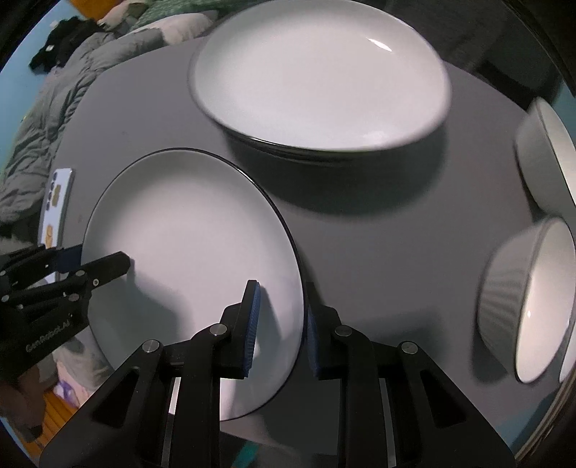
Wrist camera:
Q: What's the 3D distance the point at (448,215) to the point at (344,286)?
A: Approx. 8.8 cm
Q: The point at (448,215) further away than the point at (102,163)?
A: No
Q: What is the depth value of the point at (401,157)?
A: Approx. 12.7 cm
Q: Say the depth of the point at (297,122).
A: Approx. 12.6 cm
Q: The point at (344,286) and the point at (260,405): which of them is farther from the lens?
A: The point at (344,286)
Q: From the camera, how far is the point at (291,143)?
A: Approx. 9.6 cm
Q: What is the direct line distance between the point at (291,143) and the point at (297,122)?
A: Approx. 4.1 cm
